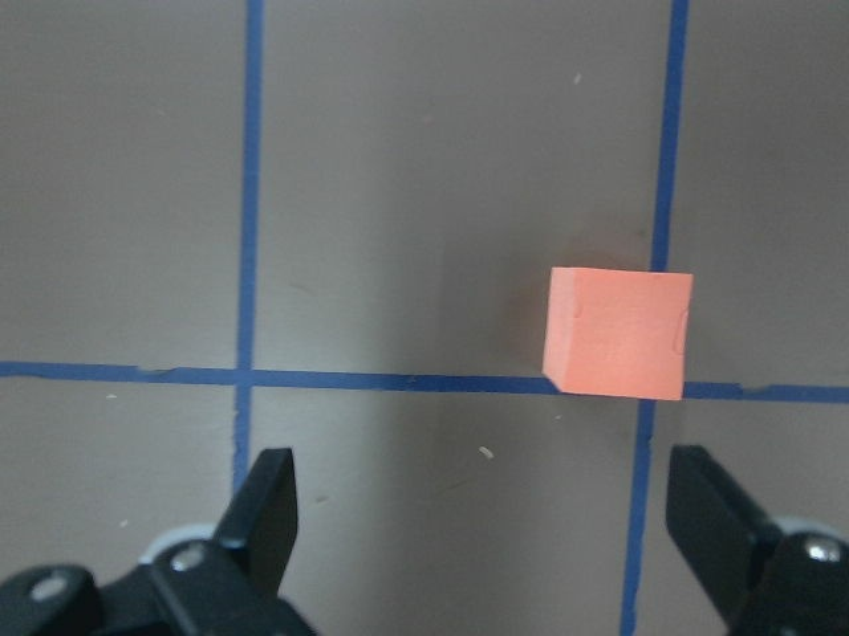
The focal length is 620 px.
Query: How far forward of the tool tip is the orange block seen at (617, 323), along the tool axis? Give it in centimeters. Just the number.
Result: 15.3
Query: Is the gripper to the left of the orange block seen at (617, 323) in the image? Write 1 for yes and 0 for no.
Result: 1
